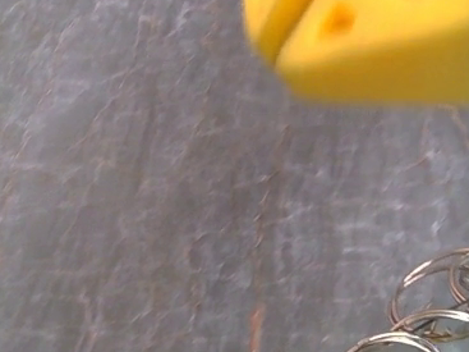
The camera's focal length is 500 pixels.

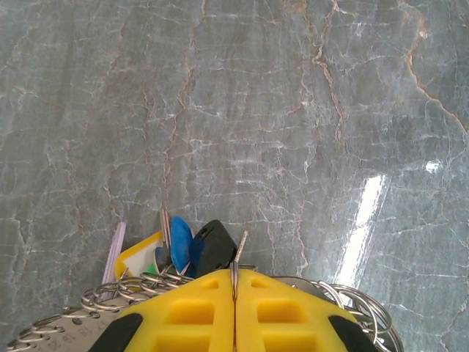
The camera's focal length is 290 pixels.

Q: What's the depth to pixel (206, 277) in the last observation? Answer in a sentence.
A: The distance between the lens and pixel (206, 277) in the last observation is 3.3 in.
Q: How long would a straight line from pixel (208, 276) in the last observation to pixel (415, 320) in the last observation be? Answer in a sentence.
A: The segment joining pixel (208, 276) in the last observation and pixel (415, 320) in the last observation has a length of 6.1 in.
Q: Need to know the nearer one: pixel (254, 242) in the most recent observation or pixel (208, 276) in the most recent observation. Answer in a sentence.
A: Of the two, pixel (254, 242) in the most recent observation and pixel (208, 276) in the most recent observation, the one nearest the camera is pixel (208, 276) in the most recent observation.
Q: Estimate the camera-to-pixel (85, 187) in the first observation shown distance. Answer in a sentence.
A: The camera sees pixel (85, 187) in the first observation shown at a depth of 12.2 in.
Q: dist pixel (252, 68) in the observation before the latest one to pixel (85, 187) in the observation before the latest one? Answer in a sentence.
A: The vector from pixel (252, 68) in the observation before the latest one to pixel (85, 187) in the observation before the latest one has a length of 5.1 in.
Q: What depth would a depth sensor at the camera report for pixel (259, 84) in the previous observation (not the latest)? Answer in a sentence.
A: Looking through the camera, pixel (259, 84) in the previous observation (not the latest) is about 12.7 in away.
